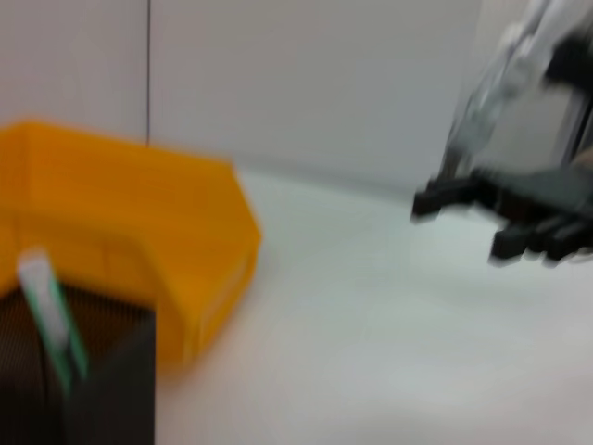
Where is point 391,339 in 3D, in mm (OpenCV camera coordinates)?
(81, 93, 455)

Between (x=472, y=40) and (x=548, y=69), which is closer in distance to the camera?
(x=472, y=40)

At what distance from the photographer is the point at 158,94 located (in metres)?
0.75

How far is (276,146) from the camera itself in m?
0.75

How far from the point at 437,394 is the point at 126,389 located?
0.23 m

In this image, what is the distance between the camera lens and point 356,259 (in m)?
0.57

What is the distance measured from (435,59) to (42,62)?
426 millimetres

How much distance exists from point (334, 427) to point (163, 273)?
146 millimetres

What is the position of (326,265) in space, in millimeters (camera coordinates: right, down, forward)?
(35, 40, 549)

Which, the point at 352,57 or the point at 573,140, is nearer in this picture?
the point at 352,57

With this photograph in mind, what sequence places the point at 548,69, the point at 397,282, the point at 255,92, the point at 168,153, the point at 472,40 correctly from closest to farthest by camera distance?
1. the point at 168,153
2. the point at 397,282
3. the point at 472,40
4. the point at 255,92
5. the point at 548,69

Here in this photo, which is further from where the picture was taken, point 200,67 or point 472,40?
point 200,67

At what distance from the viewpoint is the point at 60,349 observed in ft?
0.93

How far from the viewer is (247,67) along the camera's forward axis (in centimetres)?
71.1

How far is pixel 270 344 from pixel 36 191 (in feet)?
0.77

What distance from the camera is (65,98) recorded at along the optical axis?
608 mm

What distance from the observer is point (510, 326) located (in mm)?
495

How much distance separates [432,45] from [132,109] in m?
0.38

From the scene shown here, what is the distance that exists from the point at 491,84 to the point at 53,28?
1465 mm

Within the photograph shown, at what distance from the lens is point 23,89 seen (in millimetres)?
546

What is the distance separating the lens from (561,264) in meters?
0.61

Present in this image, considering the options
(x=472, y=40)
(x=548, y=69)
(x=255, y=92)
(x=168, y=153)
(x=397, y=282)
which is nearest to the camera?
(x=168, y=153)

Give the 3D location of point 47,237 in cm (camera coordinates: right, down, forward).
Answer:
(-14.6, 0.8, 34.3)
